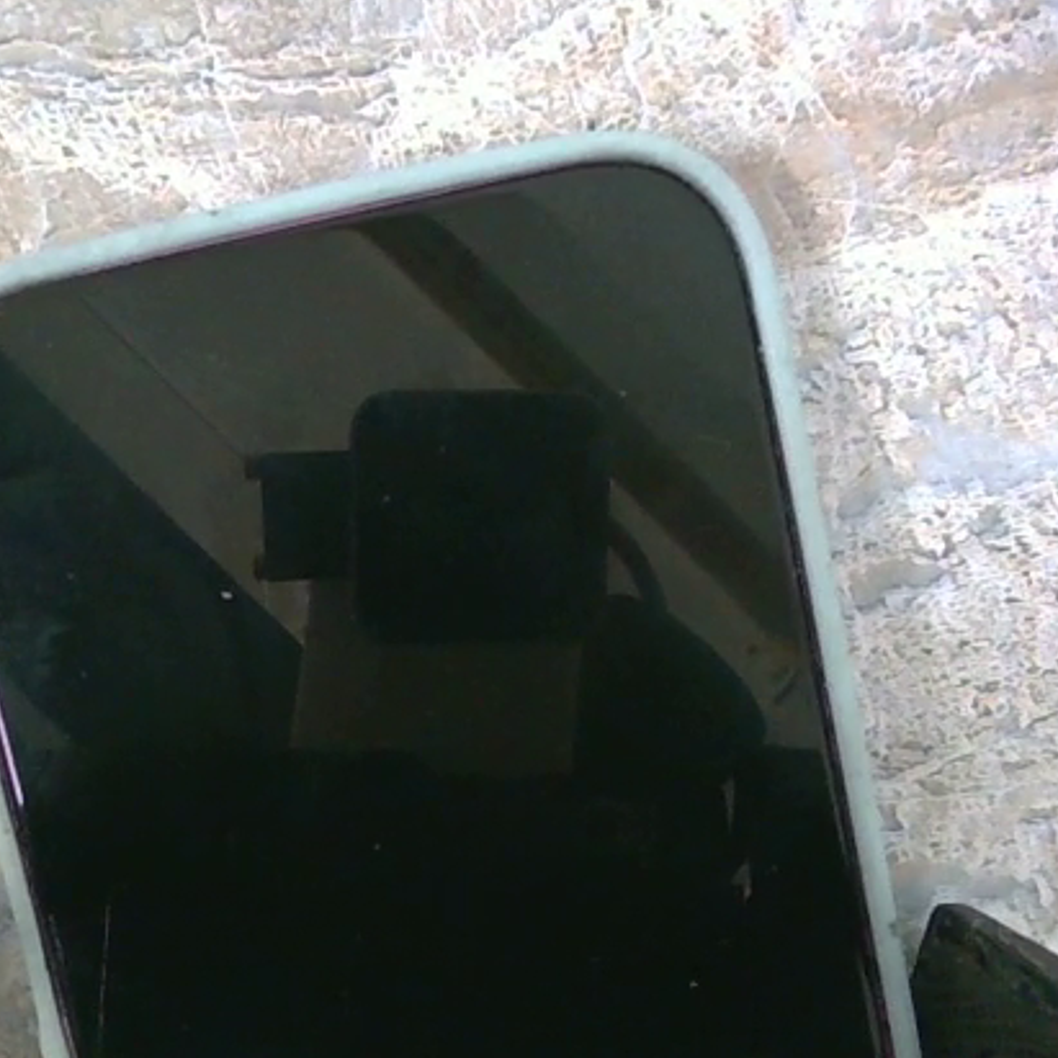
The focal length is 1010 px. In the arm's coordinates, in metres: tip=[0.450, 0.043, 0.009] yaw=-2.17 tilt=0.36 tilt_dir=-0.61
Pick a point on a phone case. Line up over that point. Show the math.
Phone case: pixel (364, 194)
Where the gripper would land: (433, 964)
Error right in the image ≈ -0.006 m
Error up in the image ≈ 0.069 m
Image right, in the arm's axes = (cos(yaw), sin(yaw)) = (cos(-2.17), sin(-2.17)) = (-0.564, -0.826)
Image up, in the arm's axes = (-sin(yaw), cos(yaw)) = (0.826, -0.564)
Move = error right × image right + error up × image up = -0.006 × (-0.564, -0.826) + 0.069 × (0.826, -0.564) = (0.060, -0.034) m
New position = tip + move = (0.450, 0.043) + (0.060, -0.034) = (0.510, 0.009) m
Length of the move = √(0.060² + (-0.034)²) = 0.069 m
Already lined up (within 0.02 m)? 0.069 ≥ 0.02, so no
